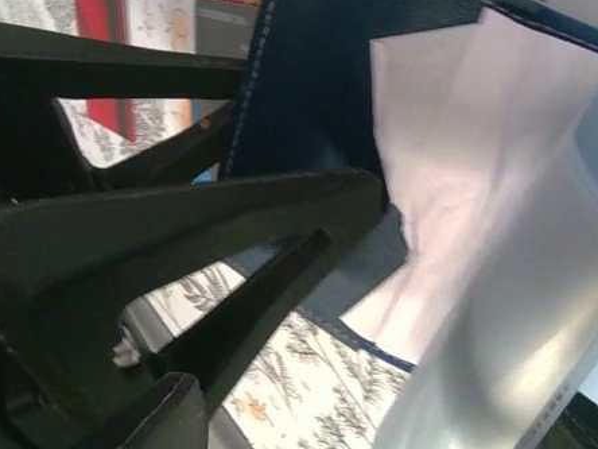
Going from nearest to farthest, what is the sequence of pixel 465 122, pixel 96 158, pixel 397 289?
pixel 465 122 → pixel 397 289 → pixel 96 158

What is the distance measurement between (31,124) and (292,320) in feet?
0.36

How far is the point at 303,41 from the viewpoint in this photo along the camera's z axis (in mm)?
132

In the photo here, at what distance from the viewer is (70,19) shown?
297 millimetres

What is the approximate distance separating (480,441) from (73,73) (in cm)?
12.1

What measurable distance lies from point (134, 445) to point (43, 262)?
0.03 m

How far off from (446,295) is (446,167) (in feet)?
0.12

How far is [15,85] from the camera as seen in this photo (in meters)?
0.14

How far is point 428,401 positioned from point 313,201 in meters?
0.04

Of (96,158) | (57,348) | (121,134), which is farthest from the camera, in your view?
(96,158)

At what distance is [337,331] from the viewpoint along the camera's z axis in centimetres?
17.4

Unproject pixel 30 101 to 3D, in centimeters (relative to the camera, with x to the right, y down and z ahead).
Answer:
(-6.5, -3.0, 14.5)

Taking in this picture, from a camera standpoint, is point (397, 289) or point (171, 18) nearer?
point (397, 289)

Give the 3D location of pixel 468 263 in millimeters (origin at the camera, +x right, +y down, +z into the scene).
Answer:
(41, 9, 135)

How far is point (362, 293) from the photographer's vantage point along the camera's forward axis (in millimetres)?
158

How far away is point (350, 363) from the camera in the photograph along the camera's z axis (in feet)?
0.63

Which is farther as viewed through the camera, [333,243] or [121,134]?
[121,134]

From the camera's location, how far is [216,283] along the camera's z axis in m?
0.25

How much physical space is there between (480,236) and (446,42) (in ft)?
0.15

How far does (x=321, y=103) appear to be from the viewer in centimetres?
13.7

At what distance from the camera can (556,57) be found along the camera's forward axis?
104 mm

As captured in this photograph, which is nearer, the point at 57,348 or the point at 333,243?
the point at 57,348

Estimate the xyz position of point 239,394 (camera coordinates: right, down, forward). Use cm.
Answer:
(-2.5, 7.4, 26.1)
